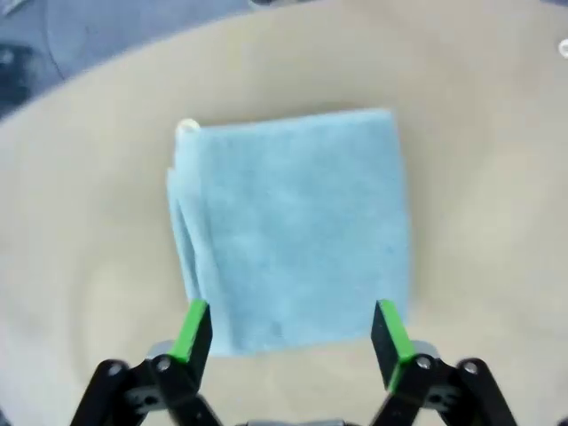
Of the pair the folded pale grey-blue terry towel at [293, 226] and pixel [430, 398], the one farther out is the folded pale grey-blue terry towel at [293, 226].
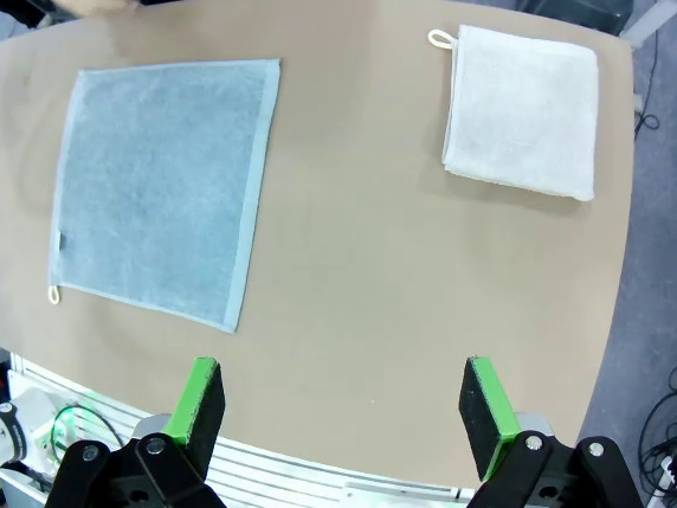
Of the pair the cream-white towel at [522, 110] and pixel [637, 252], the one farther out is pixel [637, 252].
